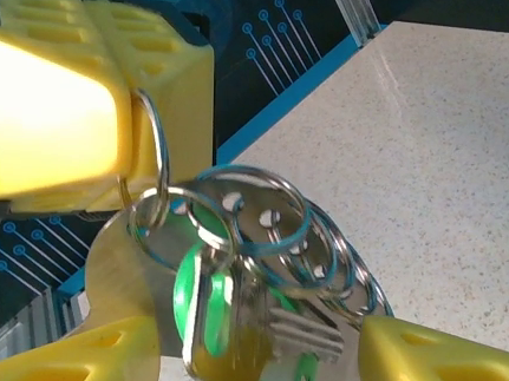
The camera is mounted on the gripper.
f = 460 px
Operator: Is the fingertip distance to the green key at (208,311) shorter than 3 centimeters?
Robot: Yes
